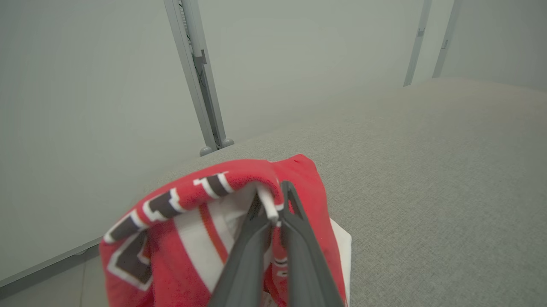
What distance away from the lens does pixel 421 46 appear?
0.97 metres

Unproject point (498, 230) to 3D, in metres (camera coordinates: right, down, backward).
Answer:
(0.182, 0.048, -0.162)

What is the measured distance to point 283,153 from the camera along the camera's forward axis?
0.899ft

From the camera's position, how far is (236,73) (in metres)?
0.64

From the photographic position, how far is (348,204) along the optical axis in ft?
0.65

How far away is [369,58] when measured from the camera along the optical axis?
3.084 feet

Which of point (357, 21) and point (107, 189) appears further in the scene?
point (357, 21)

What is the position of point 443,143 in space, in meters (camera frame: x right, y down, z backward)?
(0.208, -0.035, -0.252)

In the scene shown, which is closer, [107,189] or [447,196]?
[447,196]

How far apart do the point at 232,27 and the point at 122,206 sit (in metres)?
0.61

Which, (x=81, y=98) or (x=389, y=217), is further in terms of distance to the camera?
(x=81, y=98)

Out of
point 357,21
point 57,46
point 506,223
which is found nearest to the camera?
point 506,223

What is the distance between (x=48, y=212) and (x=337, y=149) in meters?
0.71

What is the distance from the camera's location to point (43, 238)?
0.53 metres

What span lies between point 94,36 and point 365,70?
99.3 cm

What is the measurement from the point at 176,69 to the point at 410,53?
3.734 ft

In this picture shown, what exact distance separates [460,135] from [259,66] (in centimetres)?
57.1

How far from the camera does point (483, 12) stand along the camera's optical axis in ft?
2.42

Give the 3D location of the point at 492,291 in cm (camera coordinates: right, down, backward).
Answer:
(14.7, 8.0, -13.2)

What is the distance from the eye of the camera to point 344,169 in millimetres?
234

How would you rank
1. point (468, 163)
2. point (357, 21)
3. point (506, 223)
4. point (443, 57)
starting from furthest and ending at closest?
1. point (443, 57)
2. point (357, 21)
3. point (468, 163)
4. point (506, 223)

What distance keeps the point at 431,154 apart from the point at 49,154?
28.89 inches

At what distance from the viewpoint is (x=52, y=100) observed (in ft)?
1.39
